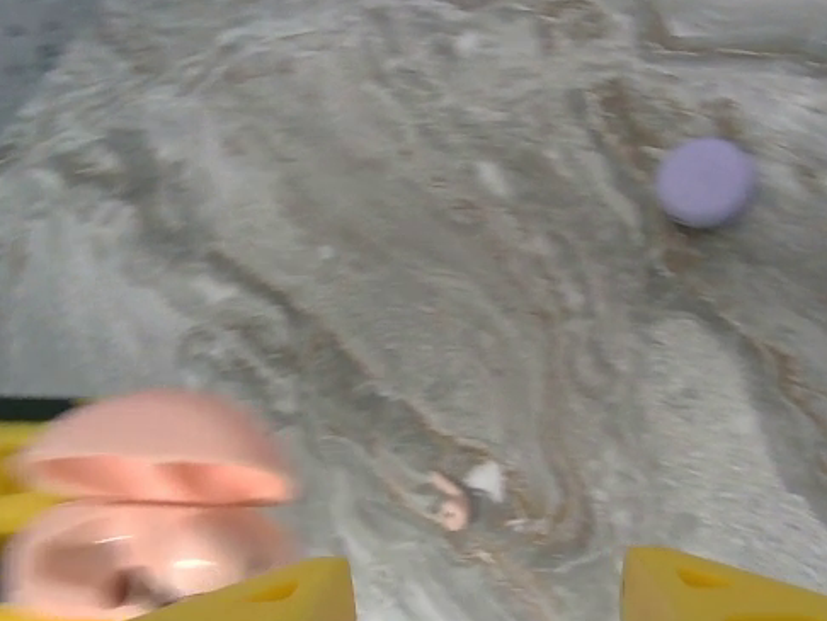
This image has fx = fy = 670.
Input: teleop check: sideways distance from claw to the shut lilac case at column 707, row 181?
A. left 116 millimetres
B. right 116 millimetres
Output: B. right 116 millimetres
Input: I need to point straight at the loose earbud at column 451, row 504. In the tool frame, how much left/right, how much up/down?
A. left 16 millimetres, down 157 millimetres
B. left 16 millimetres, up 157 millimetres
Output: A. left 16 millimetres, down 157 millimetres
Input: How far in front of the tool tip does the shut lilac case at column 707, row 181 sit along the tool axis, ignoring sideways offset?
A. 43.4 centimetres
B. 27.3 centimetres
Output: B. 27.3 centimetres
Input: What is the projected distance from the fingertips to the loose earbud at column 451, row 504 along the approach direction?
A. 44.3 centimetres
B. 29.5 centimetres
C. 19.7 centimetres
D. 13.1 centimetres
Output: C. 19.7 centimetres
